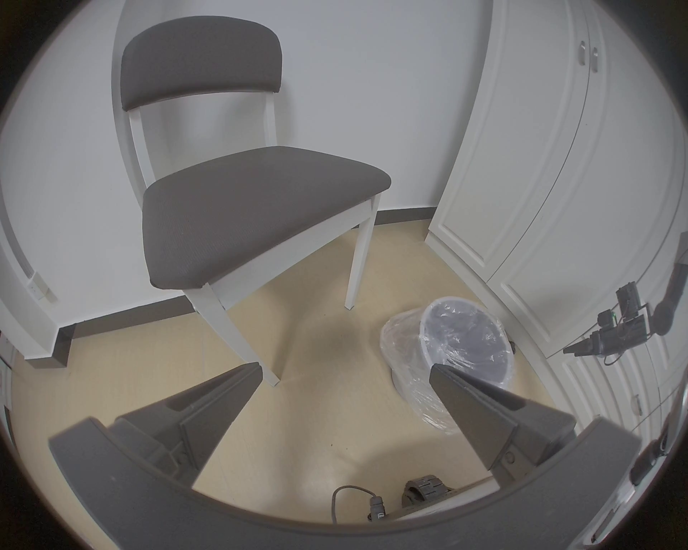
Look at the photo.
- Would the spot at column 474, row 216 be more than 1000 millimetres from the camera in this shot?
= nope
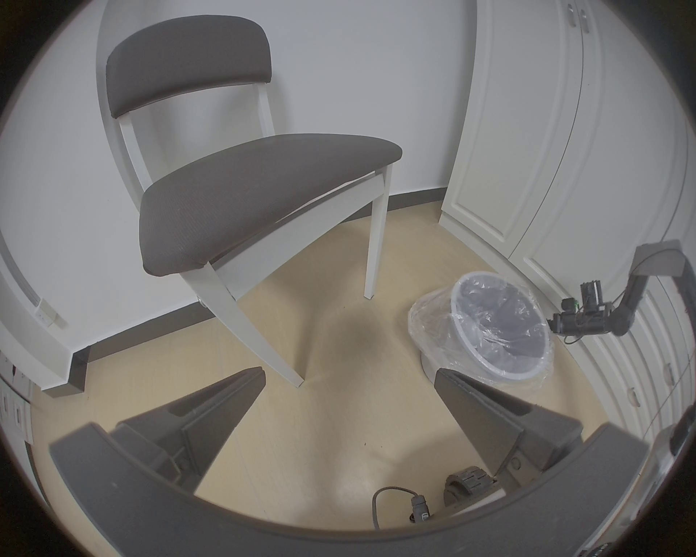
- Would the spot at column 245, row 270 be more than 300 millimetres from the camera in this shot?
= nope
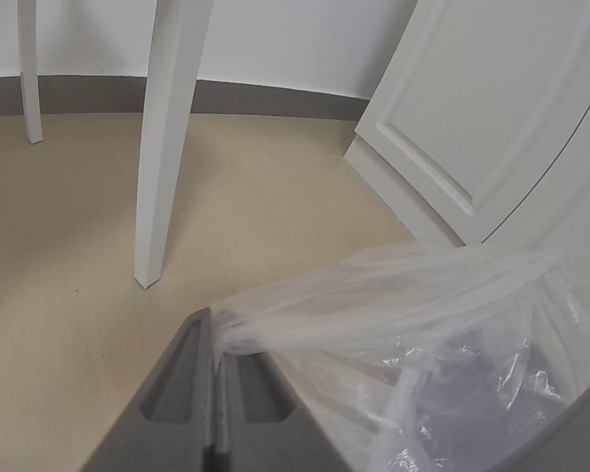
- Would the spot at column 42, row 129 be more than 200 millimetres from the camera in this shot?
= yep
